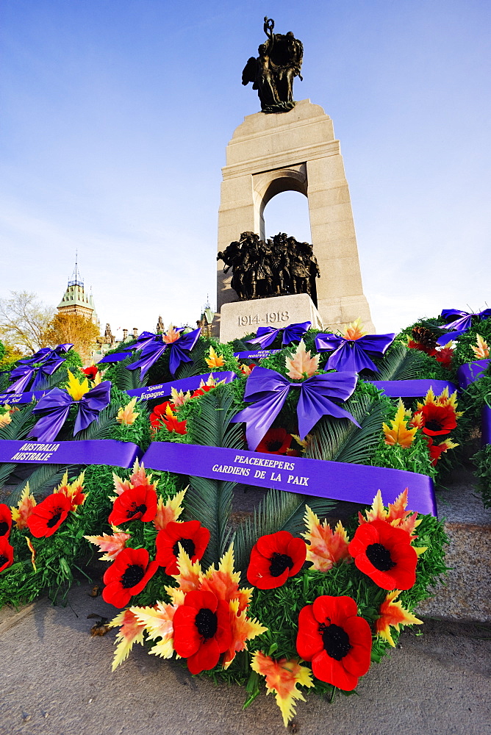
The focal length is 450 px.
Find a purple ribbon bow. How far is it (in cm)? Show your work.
Position in the image: (306, 406)
Opposite edges: (231, 420), (353, 389)
Apparent size = √((353 − 231)² + (420 − 389)²) = 126 px
Real size ≈ 22.3 cm
Distance = focal length × real size / apparent size = 450 × 22.3 / 126 = 79.6 cm
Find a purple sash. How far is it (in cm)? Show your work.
Position in the image: (294, 475)
Opposite edges: (144, 455), (433, 492)
Apparent size = √((433 − 144)² + (492 − 455)²) = 291 px
Real size ≈ 46.4 cm
Distance = focal length × real size / apparent size = 450 × 46.4 / 291 = 71.8 cm
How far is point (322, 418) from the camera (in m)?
0.773
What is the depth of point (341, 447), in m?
0.738
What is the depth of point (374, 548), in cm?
61.8
